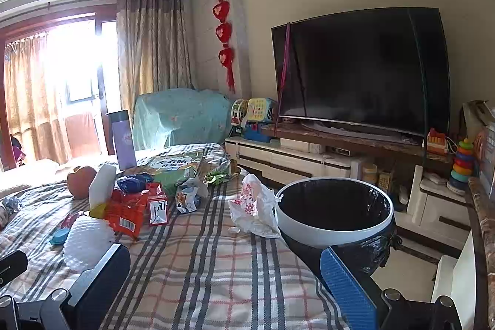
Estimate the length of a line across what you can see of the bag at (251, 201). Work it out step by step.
Physical size ≈ 8.2 cm
Edge pixels: (248, 173), (256, 235)
Apparent size = sqrt((256 - 248)^2 + (235 - 173)^2) = 63 px
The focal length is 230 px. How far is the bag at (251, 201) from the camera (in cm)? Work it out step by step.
Distance from the camera = focal length * physical size / apparent size = 230 * 8.2 / 63 = 29.9 cm
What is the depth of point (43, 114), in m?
2.790
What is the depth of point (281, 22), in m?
1.521
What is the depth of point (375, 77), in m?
0.945
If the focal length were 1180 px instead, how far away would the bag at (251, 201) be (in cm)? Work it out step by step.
Distance from the camera = focal length * physical size / apparent size = 1180 * 8.2 / 63 = 153.6 cm
